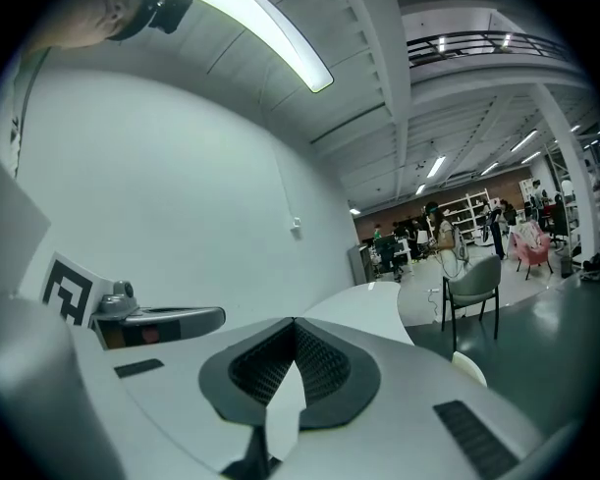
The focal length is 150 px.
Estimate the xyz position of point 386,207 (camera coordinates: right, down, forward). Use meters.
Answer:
(2.839, -1.073, 4.494)

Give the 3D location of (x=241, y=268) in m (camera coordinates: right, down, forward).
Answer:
(-0.255, 0.123, 0.613)

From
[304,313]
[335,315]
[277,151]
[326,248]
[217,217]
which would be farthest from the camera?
[326,248]

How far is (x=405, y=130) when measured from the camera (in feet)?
5.152

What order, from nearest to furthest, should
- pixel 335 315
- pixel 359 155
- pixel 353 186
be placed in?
pixel 335 315, pixel 359 155, pixel 353 186

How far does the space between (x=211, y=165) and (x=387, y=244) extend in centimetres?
400.5

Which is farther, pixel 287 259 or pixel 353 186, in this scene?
pixel 353 186

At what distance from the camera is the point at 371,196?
4784mm

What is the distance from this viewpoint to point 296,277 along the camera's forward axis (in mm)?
898

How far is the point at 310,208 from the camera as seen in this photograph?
1304mm

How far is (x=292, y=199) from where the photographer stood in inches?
42.96

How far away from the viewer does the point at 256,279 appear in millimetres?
663

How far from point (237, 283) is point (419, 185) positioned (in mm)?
5548

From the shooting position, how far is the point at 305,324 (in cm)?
9.7

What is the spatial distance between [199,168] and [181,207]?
0.217 meters

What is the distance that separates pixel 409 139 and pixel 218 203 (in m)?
3.196

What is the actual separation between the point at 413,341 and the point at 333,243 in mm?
1309

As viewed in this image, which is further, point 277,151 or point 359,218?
point 359,218

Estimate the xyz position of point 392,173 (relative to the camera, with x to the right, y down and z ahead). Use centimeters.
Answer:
(234.5, -170.1, 329.8)

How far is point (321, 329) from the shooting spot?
91 millimetres

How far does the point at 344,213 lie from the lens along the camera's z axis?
2203mm

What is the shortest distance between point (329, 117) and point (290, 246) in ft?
5.365

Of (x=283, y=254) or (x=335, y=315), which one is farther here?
(x=283, y=254)
